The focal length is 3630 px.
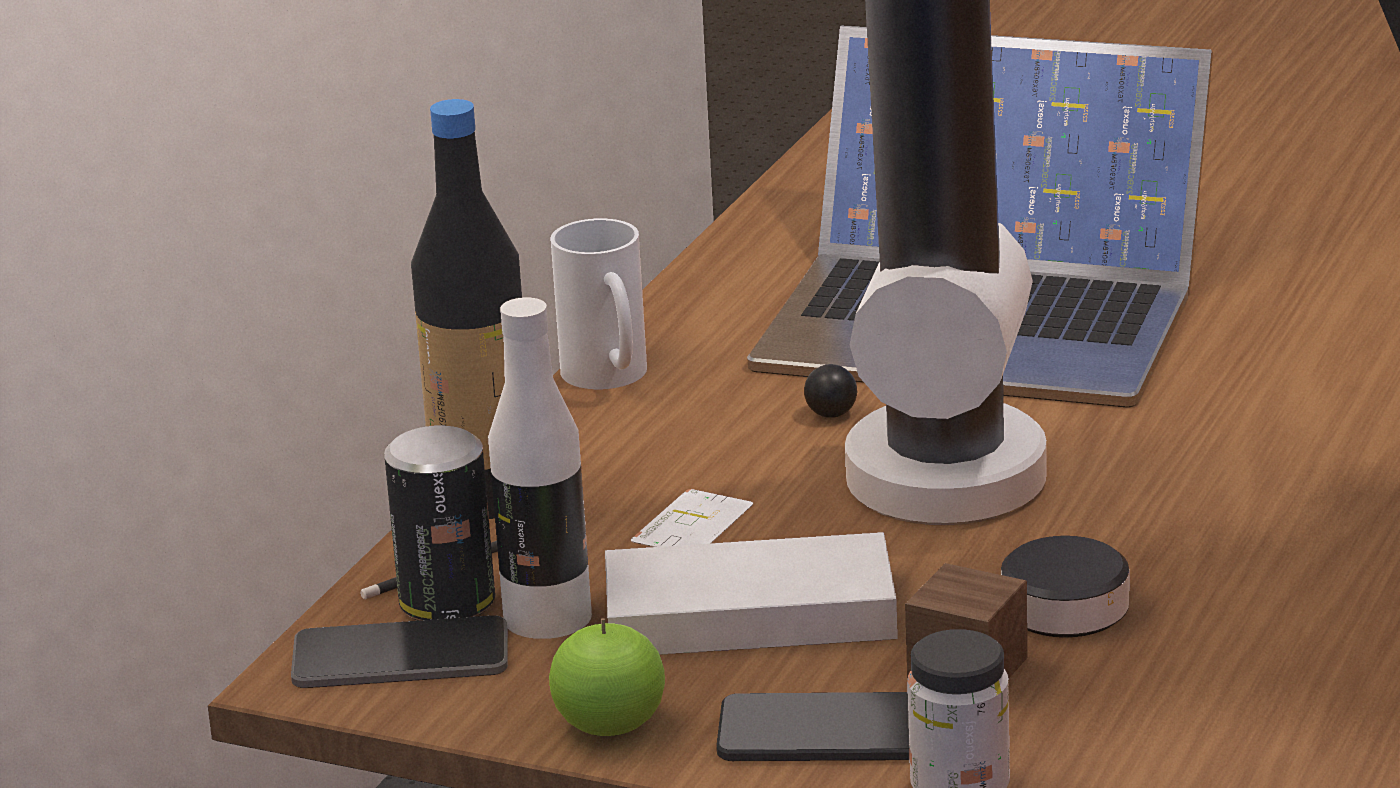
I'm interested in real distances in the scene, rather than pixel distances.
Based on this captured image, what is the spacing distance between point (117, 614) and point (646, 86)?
104.9 centimetres

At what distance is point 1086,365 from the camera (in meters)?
2.744

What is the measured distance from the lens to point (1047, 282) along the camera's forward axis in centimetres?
288.1

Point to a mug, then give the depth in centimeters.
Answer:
(599, 303), 274.5 centimeters

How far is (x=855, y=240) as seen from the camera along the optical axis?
2.947 metres

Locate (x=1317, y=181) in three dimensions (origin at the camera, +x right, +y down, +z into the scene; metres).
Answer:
(0.521, -0.179, 3.069)

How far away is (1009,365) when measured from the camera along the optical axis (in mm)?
2751

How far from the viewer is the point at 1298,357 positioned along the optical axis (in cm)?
276.6

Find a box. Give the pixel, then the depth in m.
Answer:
(754, 593), 2.413 m

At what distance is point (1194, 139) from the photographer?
286.7 cm

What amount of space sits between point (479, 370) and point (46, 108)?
0.449m

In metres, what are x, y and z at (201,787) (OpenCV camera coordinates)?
(-0.427, 0.337, 3.115)

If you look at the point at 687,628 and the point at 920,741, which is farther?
the point at 687,628

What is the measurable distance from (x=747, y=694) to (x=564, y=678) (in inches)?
5.01

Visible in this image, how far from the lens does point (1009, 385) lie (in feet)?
8.938

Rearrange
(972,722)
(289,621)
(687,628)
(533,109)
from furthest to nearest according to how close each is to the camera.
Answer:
1. (533,109)
2. (289,621)
3. (687,628)
4. (972,722)

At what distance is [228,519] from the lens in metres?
3.095

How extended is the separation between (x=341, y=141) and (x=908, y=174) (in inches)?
33.60

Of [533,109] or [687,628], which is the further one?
[533,109]
